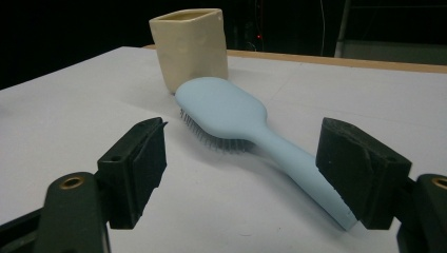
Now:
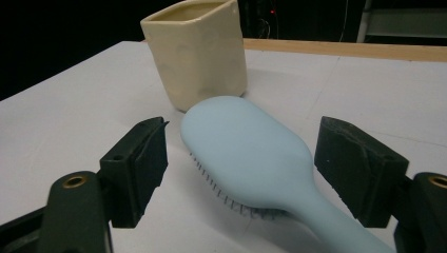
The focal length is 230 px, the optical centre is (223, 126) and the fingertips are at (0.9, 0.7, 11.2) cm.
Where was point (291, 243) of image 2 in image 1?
[253, 166]
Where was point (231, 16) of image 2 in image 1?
[217, 21]
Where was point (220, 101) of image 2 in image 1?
[206, 80]
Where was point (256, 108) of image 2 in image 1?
[233, 85]
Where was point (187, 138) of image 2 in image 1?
[180, 100]
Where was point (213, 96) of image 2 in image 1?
[201, 77]
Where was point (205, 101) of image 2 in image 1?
[194, 79]
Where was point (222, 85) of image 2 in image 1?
[208, 72]
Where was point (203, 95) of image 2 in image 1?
[194, 77]
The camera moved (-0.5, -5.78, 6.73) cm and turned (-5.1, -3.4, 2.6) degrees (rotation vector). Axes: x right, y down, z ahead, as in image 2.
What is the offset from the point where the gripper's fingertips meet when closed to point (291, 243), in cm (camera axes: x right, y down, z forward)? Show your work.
In image 1: (253, 166)
Lens distortion: small
Corrected for the turn = (253, 166) rotated by (5.1, 3.4, -2.6) degrees = (268, 144)
Disparity in y = 144 − 243 = -99 px
Pixels from centre = 144 − 126 = 18 px
Depth = (focal length × move down − pixels from centre × move ahead) ÷ disparity = (230 × (-5.78) − 18 × 6.73) ÷ (-99) = (-1329.4 − 121.14) ÷ (-99) = -1450.54 ÷ (-99) = 14.7 cm
Right of the camera = (x − centre x) × depth ÷ focal length = (291 − 223) × 14.7 ÷ 230 = 4.3 cm
Down from the camera = (y − centre y) × depth ÷ focal length = (243 − 126) × 14.7 ÷ 230 = 7.5 cm
Offset = (right, down, depth) − fingertips = (4.3, 7.5, 14.7) − (0.9, 0.7, 11.2) = (3.4, 6.8, 3.5) cm
Between the fingers? no
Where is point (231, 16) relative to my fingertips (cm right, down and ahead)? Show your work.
In image 1: (217, 21)
Lens distortion: small
Corrected for the turn = (217, 21) rotated by (5.1, 3.4, -2.6) degrees = (225, -5)
Disparity in y = -5 − 16 = -21 px
Pixels from centre = -5 − 126 = -131 px
Depth = (focal length × move down − pixels from centre × move ahead) ÷ disparity = (230 × (-5.78) − (-131) × 6.73) ÷ (-21) = (-1329.4 − (-881.63)) ÷ (-21) = -447.77 ÷ (-21) = 21.3 cm
Right of the camera = (x − centre x) × depth ÷ focal length = (231 − 223) × 21.3 ÷ 230 = 0.7 cm
Down from the camera = (y − centre y) × depth ÷ focal length = (16 − 126) × 21.3 ÷ 230 = -10.2 cm
Offset = (right, down, depth) − fingertips = (0.7, -10.2, 21.3) − (0.9, 0.7, 11.2) = (-0.2, -10.9, 10.1) cm
Between the fingers? no
